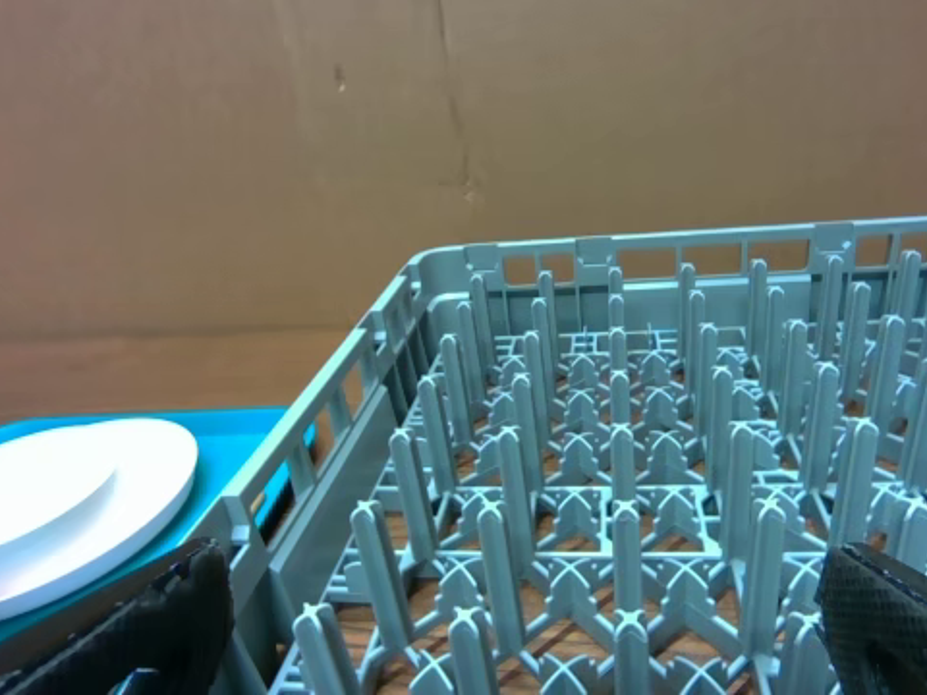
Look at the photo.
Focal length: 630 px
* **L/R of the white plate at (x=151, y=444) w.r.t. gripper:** Left.
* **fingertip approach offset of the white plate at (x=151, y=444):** 284 millimetres.
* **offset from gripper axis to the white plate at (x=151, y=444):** Left: 257 millimetres, down: 168 millimetres.
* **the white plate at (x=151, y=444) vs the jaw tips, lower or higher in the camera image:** Higher.
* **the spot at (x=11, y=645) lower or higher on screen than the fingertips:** Lower.
